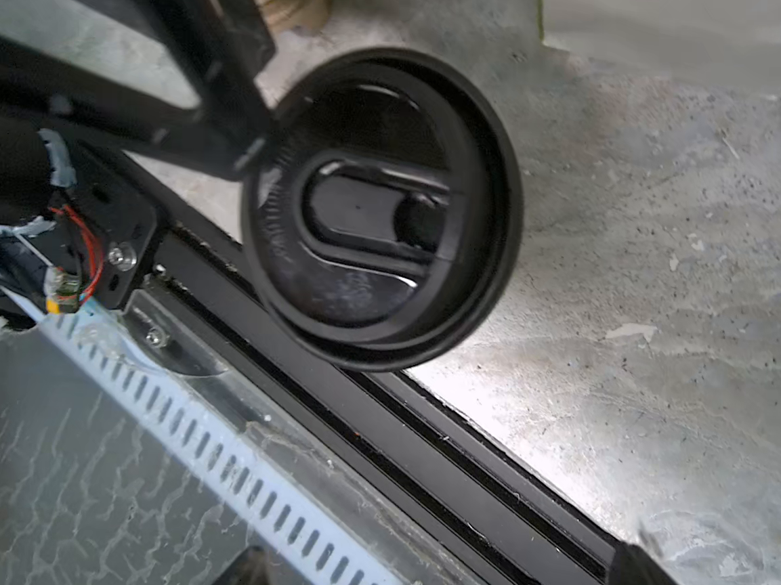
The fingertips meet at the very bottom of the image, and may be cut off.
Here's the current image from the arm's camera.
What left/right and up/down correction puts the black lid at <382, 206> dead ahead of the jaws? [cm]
Left 1.3 centimetres; up 5.7 centimetres.
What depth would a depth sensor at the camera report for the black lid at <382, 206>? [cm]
12.0 centimetres.
